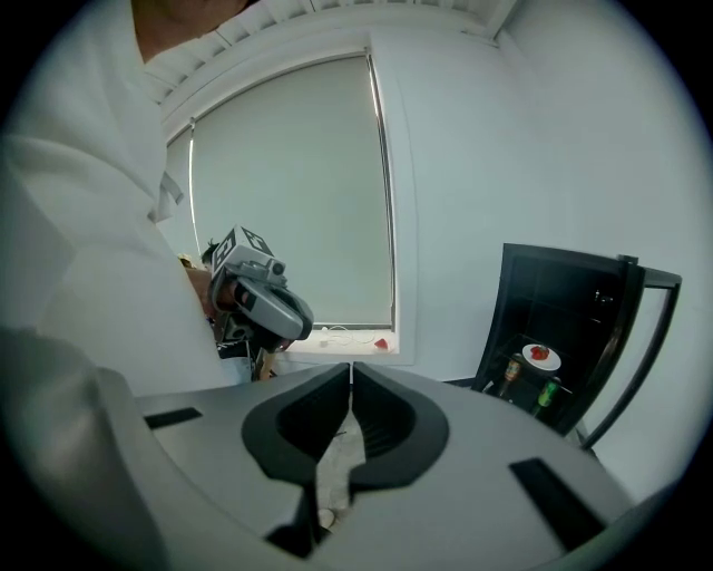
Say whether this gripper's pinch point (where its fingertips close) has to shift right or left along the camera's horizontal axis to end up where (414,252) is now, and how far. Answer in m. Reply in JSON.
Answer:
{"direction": "right", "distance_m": 0.309}

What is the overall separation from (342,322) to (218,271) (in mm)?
1078

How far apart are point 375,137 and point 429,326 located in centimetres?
120.6

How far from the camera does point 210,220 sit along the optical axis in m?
1.13

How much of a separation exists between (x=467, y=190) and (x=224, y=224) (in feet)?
5.60

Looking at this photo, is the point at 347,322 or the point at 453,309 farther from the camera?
the point at 347,322

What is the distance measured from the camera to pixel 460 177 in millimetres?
719

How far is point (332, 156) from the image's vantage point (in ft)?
2.98

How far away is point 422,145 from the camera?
0.70 metres

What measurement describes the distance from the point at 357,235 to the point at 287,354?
94.4cm

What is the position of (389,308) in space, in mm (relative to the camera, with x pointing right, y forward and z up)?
(216, 1127, -170)

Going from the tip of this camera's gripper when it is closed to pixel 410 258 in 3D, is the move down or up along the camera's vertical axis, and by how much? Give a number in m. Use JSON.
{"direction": "up", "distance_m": 0.186}

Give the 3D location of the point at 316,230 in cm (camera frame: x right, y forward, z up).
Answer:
(-26.3, 104.8, 34.4)

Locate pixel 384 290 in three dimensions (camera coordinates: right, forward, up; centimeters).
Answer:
(18.0, 109.8, -4.7)

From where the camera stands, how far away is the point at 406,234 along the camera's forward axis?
32.86 inches

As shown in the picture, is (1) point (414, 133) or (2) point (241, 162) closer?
(1) point (414, 133)

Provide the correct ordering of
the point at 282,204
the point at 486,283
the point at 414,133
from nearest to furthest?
the point at 414,133 → the point at 486,283 → the point at 282,204

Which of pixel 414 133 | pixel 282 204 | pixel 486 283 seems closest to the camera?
pixel 414 133

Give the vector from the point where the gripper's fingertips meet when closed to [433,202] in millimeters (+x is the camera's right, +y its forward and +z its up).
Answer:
(399, 667, 469)

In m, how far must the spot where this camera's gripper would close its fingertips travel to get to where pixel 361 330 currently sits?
1.13

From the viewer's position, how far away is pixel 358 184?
94.1 cm

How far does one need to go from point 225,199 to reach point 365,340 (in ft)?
5.07

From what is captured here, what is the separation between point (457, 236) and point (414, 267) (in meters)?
0.28

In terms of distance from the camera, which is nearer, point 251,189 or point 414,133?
point 414,133

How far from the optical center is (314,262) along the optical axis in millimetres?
1109

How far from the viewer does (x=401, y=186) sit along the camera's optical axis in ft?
2.53

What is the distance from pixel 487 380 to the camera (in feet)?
1.80
